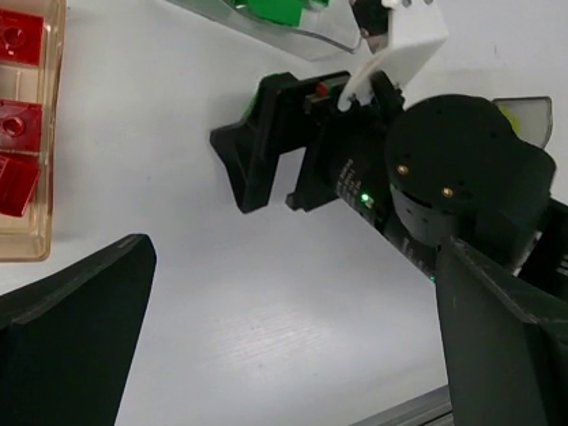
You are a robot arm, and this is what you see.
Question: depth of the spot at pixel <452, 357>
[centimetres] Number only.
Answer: 12.3

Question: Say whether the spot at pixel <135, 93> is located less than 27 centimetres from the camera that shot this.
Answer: No.

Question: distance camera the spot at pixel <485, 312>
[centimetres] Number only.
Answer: 9.6

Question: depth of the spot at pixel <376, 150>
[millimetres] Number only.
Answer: 314

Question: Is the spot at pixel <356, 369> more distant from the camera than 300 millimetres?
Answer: Yes.

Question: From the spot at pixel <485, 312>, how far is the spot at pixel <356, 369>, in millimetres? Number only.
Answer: 431

